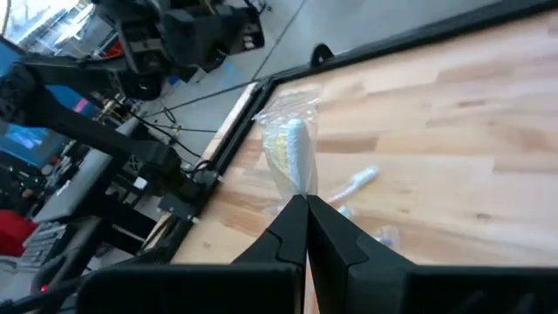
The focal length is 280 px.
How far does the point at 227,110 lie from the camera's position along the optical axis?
11.466 feet

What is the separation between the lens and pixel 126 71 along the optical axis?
42.7 cm

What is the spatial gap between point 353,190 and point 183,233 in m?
0.41

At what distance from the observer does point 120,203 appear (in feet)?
3.29

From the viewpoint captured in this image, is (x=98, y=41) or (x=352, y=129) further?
(x=98, y=41)

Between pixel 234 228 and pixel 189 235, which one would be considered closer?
pixel 234 228

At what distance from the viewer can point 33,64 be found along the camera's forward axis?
436mm

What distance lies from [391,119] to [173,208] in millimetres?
525

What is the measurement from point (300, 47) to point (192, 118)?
1.97 meters

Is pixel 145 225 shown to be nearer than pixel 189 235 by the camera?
No

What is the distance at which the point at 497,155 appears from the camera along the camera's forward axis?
0.30 metres

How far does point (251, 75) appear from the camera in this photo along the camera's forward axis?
368.1 cm

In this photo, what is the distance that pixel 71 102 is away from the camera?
2.781ft

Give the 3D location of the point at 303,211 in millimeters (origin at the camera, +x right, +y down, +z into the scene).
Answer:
(8, 16, 88)

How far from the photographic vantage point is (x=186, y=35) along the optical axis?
0.31 m

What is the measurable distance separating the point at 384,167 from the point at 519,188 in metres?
0.15

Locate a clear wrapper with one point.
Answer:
[292, 156]

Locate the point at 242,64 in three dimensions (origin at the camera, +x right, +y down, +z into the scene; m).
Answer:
(-0.535, -1.399, 4.184)
